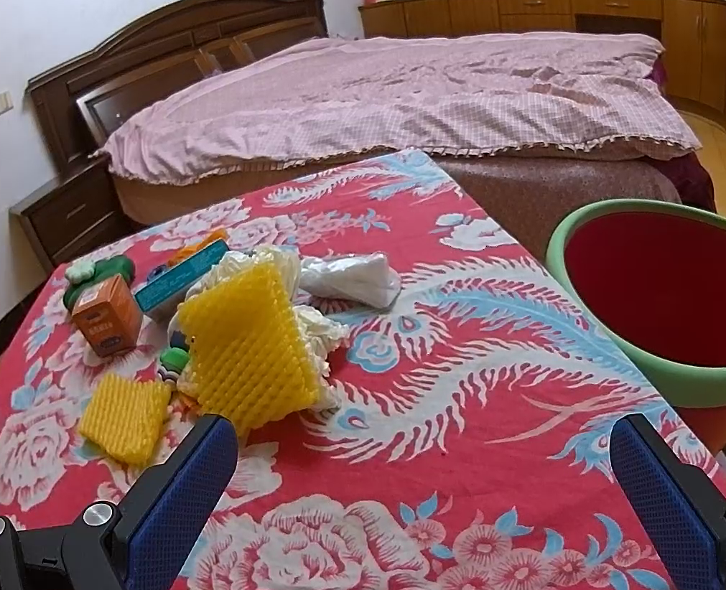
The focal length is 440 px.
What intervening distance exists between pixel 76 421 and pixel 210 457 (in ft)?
0.906

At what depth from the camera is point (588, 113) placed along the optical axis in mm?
654

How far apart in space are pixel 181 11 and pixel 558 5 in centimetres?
232.0

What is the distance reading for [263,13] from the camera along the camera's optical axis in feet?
7.588

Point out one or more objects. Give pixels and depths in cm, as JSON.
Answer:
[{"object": "bed", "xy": [408, 106], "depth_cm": 90.0}, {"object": "crumpled white plastic bag", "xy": [351, 277], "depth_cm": 30.8}, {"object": "trash bin", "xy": [682, 372], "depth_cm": 22.1}]

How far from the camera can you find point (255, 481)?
0.722 feet

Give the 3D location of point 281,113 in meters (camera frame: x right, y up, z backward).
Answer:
(-0.248, 0.516, -1.192)

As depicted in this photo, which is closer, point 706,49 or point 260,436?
point 260,436

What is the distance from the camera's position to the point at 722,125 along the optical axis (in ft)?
5.882

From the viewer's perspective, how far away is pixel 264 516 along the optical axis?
201 mm

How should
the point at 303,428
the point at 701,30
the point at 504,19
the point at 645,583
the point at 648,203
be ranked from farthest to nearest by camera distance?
the point at 504,19 > the point at 701,30 > the point at 648,203 > the point at 303,428 > the point at 645,583

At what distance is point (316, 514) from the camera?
197 millimetres

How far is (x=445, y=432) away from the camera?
21.8 cm

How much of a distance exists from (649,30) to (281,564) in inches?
123.48

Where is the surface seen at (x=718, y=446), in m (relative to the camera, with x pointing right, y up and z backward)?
(0.314, -0.141, -0.288)

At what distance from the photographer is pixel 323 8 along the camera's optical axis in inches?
109.17

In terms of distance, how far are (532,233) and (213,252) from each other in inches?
23.38

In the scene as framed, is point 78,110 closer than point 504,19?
Yes
